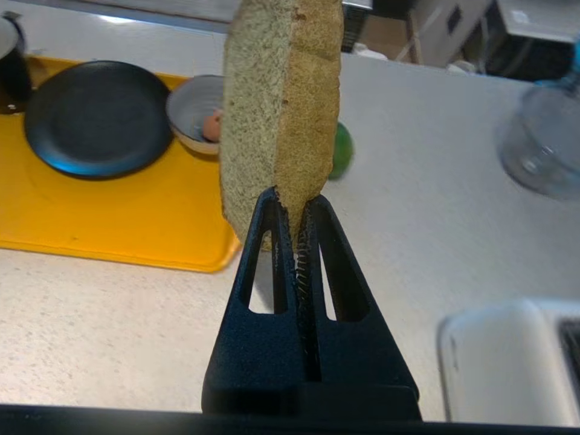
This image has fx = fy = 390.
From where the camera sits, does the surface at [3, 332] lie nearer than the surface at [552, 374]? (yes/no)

no

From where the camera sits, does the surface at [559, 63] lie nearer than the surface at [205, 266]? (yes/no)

no

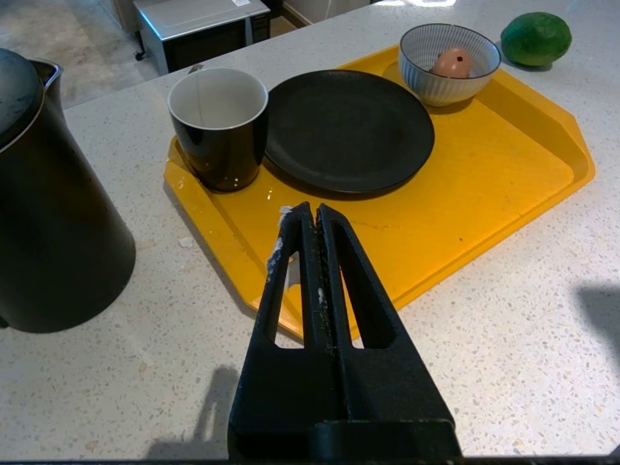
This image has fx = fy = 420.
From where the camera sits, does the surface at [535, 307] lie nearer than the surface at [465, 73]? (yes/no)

yes

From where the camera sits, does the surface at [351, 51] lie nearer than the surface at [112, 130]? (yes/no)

no

